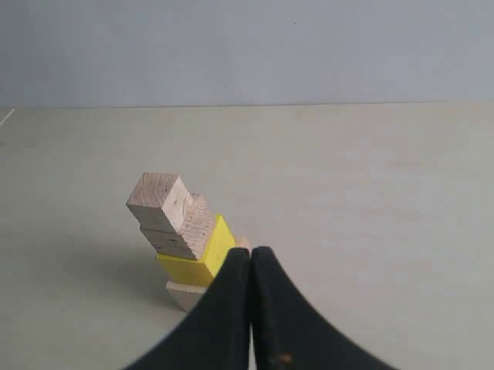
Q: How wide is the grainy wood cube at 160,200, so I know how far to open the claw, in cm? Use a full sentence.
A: Edge to edge, the grainy wood cube at 160,200 spans 5.3 cm.
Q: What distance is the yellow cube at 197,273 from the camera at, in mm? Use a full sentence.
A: The camera is separated from the yellow cube at 197,273 by 404 mm.
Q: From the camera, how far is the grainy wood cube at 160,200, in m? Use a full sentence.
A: The grainy wood cube at 160,200 sits 0.330 m from the camera.
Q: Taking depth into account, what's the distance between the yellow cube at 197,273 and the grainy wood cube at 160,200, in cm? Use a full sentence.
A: The vector from the yellow cube at 197,273 to the grainy wood cube at 160,200 has a length of 11.4 cm.
